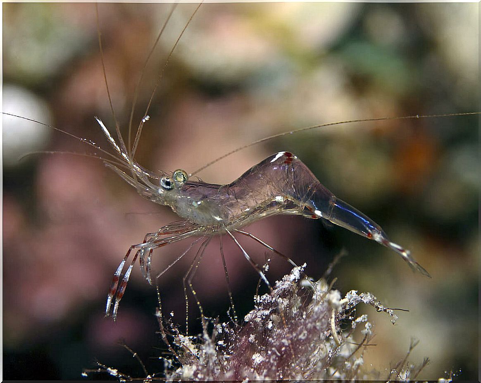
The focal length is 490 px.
Seen from the camera, the semi-transparent shrimp at (226, 204) lies at a depth of 4 centimeters.
